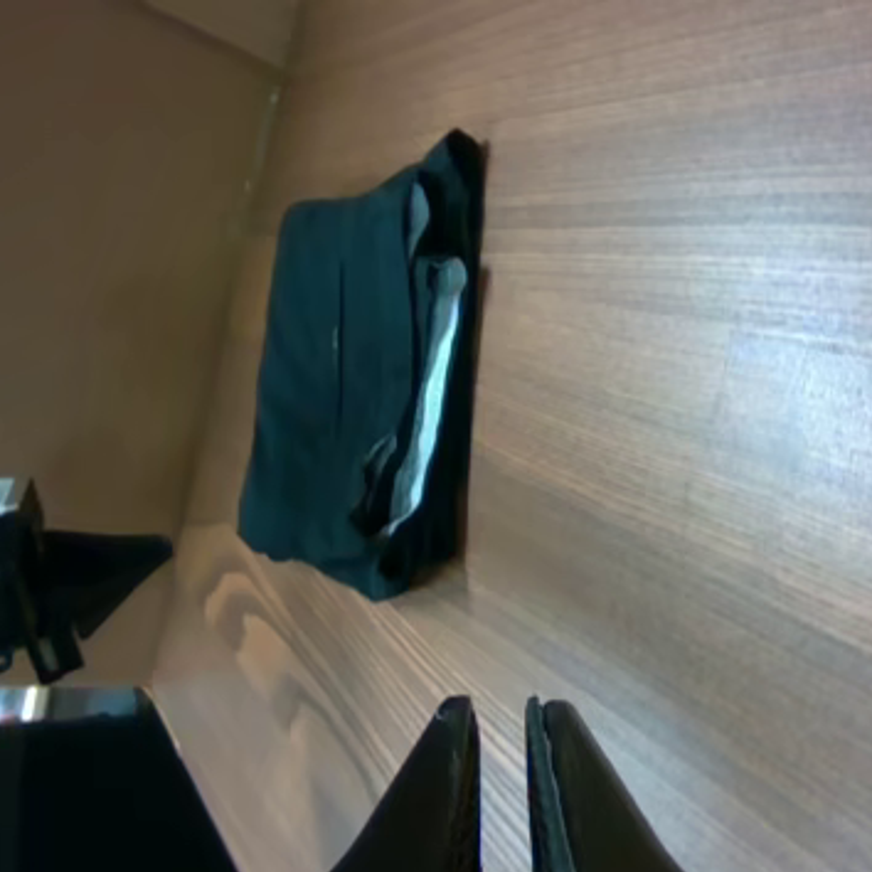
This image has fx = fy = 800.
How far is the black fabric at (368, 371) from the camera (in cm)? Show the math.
Actual size ≈ 26.9 cm
Endpoints: (341, 581), (395, 175)
Size in pixels = √((395 - 341)² + (581 - 175)²) = 410 px
Distance from the camera = focal length × actual size / size in pixels = 800 × 26.9 / 410 = 52.5 cm
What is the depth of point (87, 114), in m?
0.74
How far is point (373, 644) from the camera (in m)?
0.53
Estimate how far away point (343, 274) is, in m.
0.56
